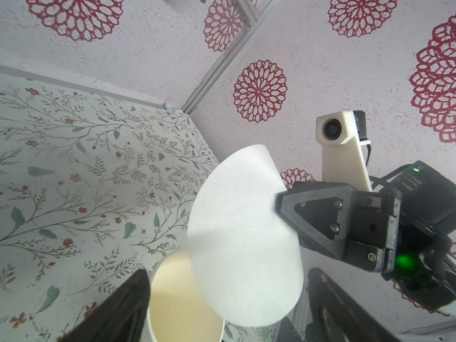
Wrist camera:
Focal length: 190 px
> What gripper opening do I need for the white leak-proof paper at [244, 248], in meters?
To fit around the white leak-proof paper at [244, 248], the fingers should spread 0.078 meters.
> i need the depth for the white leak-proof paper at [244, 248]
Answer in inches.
The white leak-proof paper at [244, 248] has a depth from the camera of 5.3 inches.
